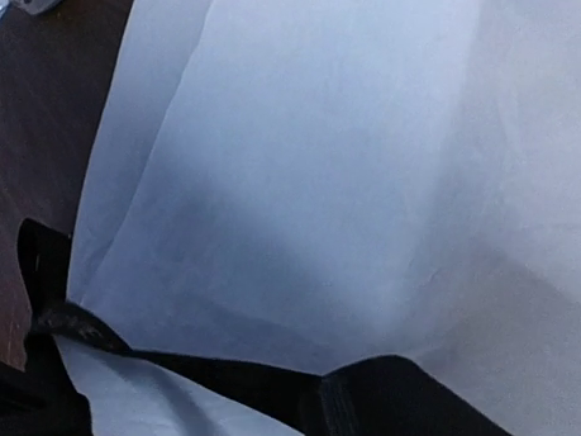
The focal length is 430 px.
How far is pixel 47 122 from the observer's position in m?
0.287

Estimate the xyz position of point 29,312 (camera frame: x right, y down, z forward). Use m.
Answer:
(-0.177, 0.062, 0.250)

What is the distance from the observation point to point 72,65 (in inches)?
11.54

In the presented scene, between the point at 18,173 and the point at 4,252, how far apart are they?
0.062 metres

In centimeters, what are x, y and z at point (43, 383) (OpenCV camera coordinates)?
(-8.5, 5.6, 12.3)

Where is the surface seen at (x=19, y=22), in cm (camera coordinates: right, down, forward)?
(-29.1, -21.0, 36.5)

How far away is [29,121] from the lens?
0.300m

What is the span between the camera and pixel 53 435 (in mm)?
108

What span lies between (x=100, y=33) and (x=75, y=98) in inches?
2.21

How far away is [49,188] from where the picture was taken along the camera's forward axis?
267 millimetres

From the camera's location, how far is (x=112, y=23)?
28.7 centimetres

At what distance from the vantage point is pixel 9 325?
25.7 cm

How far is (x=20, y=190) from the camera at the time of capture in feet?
0.925

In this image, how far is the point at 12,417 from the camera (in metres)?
0.102
